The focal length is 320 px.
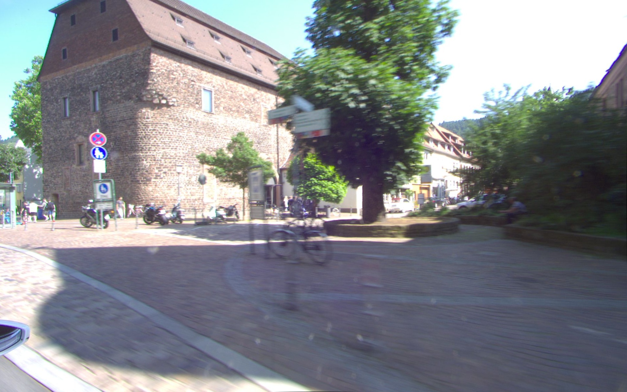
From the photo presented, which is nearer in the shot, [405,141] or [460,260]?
[460,260]

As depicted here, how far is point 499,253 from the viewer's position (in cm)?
758

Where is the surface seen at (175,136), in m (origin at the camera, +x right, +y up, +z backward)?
(-12.30, 5.63, -28.48)

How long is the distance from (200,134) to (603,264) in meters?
30.1

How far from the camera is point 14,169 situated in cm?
2280

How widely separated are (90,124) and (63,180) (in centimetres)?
683

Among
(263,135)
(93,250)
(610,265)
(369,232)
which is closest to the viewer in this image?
(610,265)

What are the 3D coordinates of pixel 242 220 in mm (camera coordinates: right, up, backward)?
(-5080, -1256, -22820)

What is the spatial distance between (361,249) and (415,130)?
18.0ft

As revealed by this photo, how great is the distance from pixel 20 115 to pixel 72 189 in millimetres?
26264

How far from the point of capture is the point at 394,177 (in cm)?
1247

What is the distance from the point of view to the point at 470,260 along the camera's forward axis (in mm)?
6911

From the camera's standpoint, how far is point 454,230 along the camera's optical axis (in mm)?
11593

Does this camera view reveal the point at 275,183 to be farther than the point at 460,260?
Yes

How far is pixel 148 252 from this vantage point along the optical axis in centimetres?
860

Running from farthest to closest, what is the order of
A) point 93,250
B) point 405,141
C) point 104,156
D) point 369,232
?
point 104,156
point 405,141
point 369,232
point 93,250

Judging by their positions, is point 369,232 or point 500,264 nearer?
point 500,264

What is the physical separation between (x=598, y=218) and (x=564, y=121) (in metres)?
2.53

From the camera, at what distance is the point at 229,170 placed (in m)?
21.9

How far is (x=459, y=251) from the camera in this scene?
26.1 feet

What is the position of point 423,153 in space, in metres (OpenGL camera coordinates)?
(4.34, 1.85, -12.75)

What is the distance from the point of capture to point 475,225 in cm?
1488

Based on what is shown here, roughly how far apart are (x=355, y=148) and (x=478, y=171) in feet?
30.7
